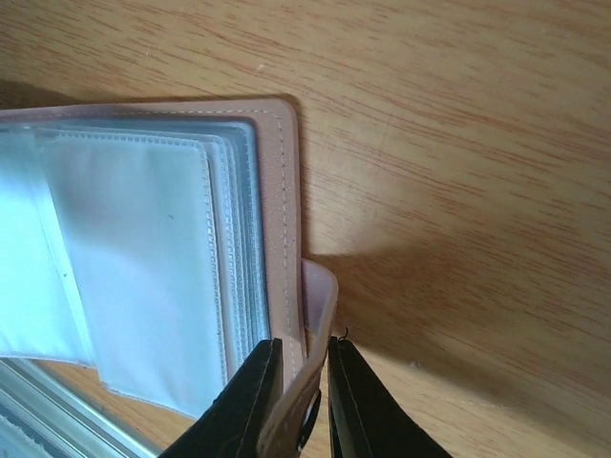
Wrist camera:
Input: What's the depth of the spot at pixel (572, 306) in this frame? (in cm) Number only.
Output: 7.6
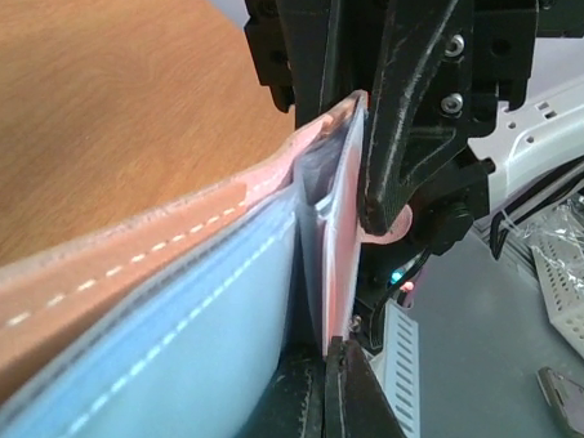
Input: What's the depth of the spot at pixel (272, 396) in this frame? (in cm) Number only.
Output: 7.4
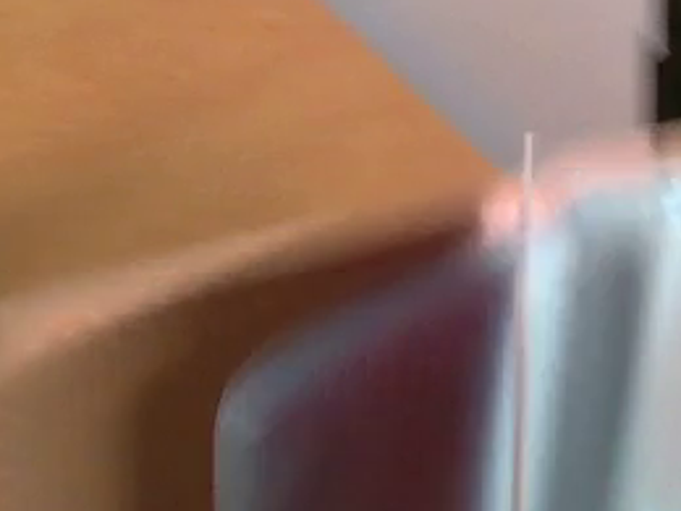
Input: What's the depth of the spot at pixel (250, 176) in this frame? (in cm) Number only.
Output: 53.0
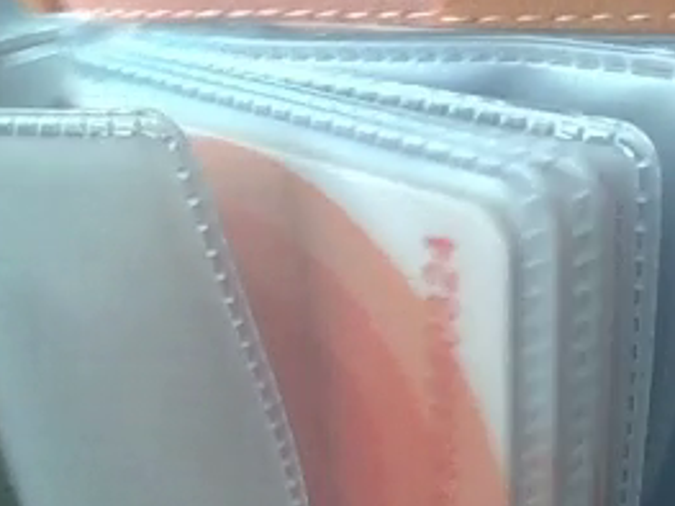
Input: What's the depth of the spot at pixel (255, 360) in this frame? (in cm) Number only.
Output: 8.3
